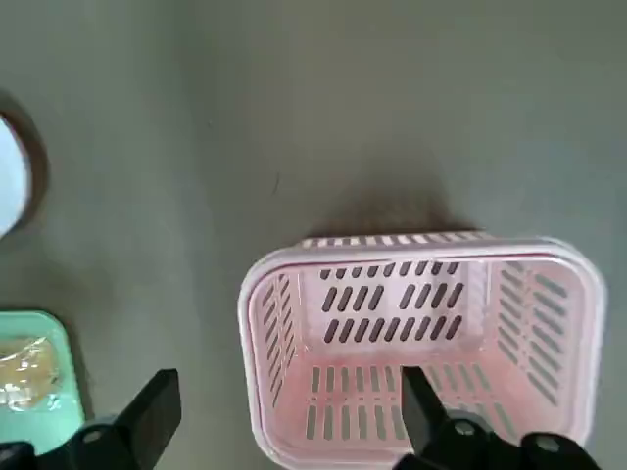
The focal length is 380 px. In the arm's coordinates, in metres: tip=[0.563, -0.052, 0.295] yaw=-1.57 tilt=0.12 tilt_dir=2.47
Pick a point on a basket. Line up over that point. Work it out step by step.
Basket: pixel (500, 317)
Spot straight below the gripper: (327, 232)
Gap right in the image ≈ 0.189 m
Gap up in the image ≈ -0.088 m
Image right, in the arm's axes = (cos(yaw), sin(yaw)) = (cos(-1.57), sin(-1.57)) = (0.001, -1.000)
Image up, in the arm's axes = (-sin(yaw), cos(yaw)) = (1.000, 0.001)
Move = gap right · image right + gap up · image up = 0.189 · (0.001, -1.000) + (-0.088) · (1.000, 0.001) = (-0.088, -0.189) m
Target = tip + move = (0.563, -0.052) + (-0.088, -0.189) = (0.475, -0.241) m
Distance to move = √((-0.088)² + (-0.189)²) = 0.208 m
Lined up before the move (within 0.02 m)? 0.208 ≥ 0.02, so no
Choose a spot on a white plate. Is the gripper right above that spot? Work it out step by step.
White plate: pixel (14, 159)
Spot straight below the gripper: (327, 232)
Gap right in the image ≈ -0.353 m
Gap up in the image ≈ 0.085 m
Image right, in the arm's axes = (cos(yaw), sin(yaw)) = (cos(-1.57), sin(-1.57)) = (0.001, -1.000)
Image up, in the arm's axes = (-sin(yaw), cos(yaw)) = (1.000, 0.001)
Move = gap right · image right + gap up · image up = -0.353 · (0.001, -1.000) + 0.085 · (1.000, 0.001) = (0.085, 0.353) m
Target = tip + move = (0.563, -0.052) + (0.085, 0.353) = (0.648, 0.301) m
Distance to move = √(0.085² + 0.353²) = 0.363 m
Lined up (within 0.02 m)? 0.363 ≥ 0.02, so no
